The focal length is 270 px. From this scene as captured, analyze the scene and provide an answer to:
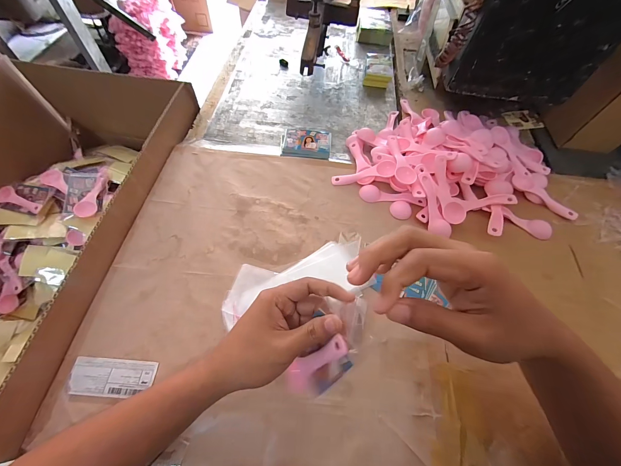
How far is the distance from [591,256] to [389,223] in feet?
1.035

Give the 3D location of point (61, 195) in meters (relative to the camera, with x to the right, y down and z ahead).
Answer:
(-0.512, -0.077, 0.549)

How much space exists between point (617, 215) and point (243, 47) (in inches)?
35.23

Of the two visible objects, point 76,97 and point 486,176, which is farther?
point 76,97

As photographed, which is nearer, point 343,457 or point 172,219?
point 343,457

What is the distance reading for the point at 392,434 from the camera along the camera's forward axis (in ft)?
0.978

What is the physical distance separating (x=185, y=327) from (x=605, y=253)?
642 mm

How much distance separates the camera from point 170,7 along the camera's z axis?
208.1 cm

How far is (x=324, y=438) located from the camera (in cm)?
29.2

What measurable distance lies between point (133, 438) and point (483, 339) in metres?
0.303

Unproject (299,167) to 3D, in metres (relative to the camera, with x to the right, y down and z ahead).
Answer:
(-0.021, -0.121, 0.491)

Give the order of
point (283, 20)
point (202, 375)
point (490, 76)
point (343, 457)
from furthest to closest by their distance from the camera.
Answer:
point (283, 20) → point (490, 76) → point (343, 457) → point (202, 375)

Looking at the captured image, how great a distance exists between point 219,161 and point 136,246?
0.202 m

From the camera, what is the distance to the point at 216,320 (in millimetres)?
348

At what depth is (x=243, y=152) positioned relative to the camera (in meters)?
0.514

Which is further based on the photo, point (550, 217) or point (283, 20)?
point (283, 20)

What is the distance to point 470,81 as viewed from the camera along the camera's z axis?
1.449ft

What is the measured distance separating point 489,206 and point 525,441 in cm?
31.8

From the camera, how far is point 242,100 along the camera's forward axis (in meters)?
0.603

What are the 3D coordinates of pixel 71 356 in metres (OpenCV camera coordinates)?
(-0.295, 0.152, 0.329)

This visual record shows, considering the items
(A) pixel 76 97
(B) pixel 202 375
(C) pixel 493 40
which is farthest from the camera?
(A) pixel 76 97

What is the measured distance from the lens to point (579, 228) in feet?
1.451

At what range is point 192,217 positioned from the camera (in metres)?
0.432
